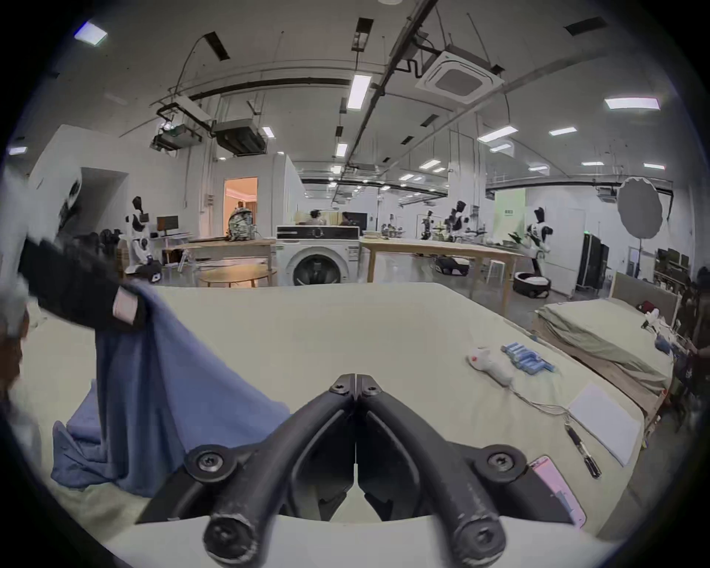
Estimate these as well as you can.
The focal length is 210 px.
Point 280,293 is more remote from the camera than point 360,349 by 37.0 cm.
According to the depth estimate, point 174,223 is 399.1 cm from the camera.
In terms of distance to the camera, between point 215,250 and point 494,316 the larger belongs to point 215,250.
